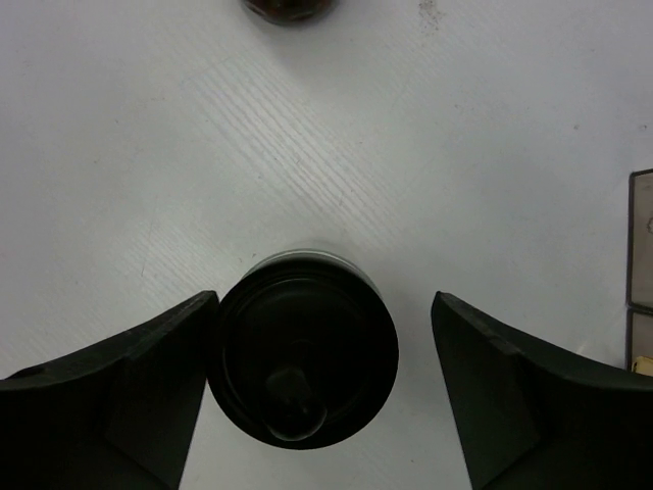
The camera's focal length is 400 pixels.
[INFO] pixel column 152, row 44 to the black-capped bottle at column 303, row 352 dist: 8 inches
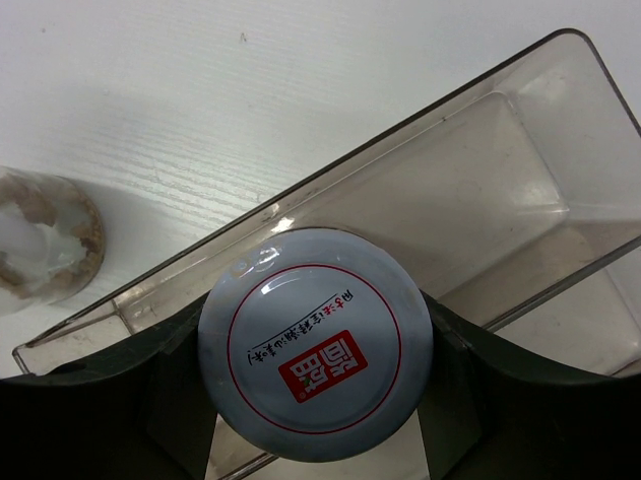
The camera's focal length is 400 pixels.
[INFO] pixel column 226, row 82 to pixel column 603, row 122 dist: 7 inches
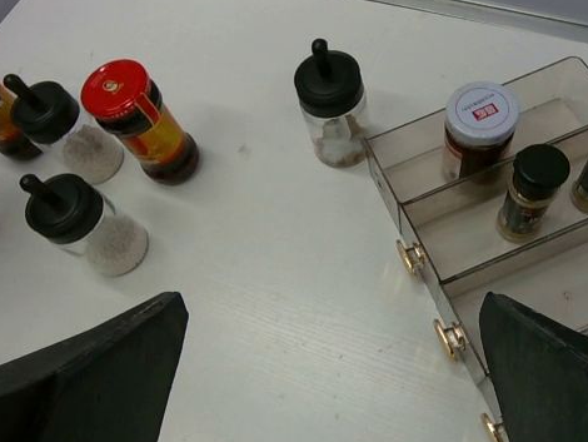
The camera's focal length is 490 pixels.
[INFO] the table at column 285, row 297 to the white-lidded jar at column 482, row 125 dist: 9 inches
